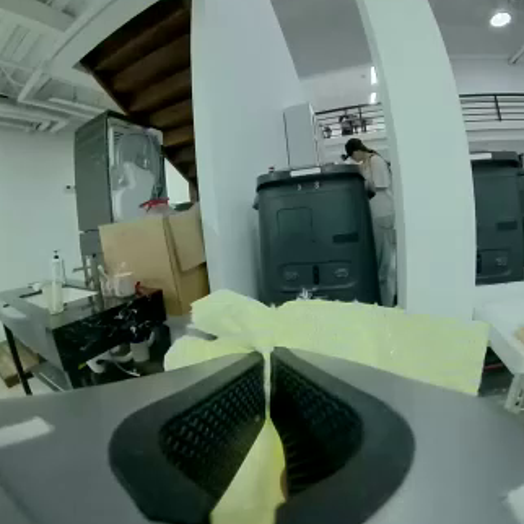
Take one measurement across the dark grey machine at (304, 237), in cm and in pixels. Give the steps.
Actual span ≈ 52.6 cm
Opposite edges: (259, 240), (372, 233)
Span in the image = √((372 - 259)² + (240 - 233)²) = 113 px
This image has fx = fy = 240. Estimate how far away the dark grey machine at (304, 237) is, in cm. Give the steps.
Depth = focal length × actual span / span in the image = 240 × 52.6 / 113 = 111.7 cm
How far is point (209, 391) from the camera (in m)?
0.07
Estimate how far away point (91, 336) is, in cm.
69.4
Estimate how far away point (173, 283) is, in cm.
105.0
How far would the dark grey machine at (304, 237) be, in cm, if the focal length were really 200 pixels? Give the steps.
Depth = focal length × actual span / span in the image = 200 × 52.6 / 113 = 93.1 cm
